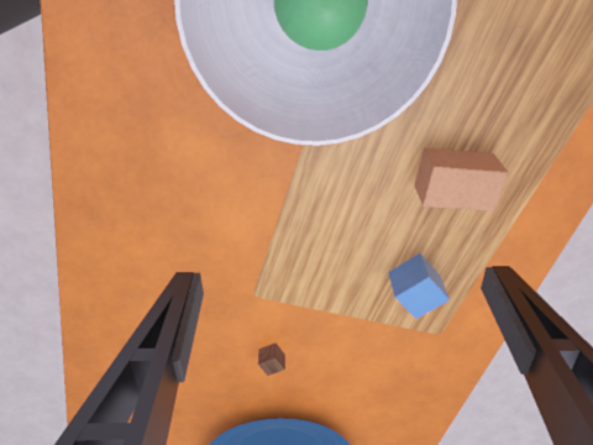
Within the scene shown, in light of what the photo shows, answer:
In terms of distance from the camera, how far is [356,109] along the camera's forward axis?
0.387m

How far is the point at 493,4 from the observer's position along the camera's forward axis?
38.6cm

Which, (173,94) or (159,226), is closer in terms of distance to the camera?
(173,94)

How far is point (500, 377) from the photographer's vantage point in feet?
6.462

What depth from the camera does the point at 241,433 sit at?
0.681 metres

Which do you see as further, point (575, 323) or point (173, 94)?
point (575, 323)

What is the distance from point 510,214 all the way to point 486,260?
0.060 m

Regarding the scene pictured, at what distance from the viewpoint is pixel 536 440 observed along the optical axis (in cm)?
222.4

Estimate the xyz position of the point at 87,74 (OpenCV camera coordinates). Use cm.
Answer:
(-17.4, -12.3, 41.4)

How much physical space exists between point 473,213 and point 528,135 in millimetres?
91

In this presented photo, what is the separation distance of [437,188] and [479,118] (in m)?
0.075

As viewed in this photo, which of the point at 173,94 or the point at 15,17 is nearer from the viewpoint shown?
the point at 173,94

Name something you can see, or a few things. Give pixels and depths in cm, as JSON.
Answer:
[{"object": "bowl", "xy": [310, 80], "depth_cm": 40.2}, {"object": "cube", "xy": [418, 286], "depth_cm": 49.5}, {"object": "block", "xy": [271, 359], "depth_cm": 58.0}, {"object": "box", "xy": [460, 179], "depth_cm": 43.0}, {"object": "ball", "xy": [320, 21], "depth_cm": 32.5}]

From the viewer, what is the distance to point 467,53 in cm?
40.7

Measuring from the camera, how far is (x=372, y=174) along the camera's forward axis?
0.470 metres

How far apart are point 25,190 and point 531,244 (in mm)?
1402

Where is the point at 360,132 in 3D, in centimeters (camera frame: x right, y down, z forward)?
(4.8, -6.7, 36.8)

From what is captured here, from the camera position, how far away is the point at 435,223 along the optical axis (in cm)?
50.2
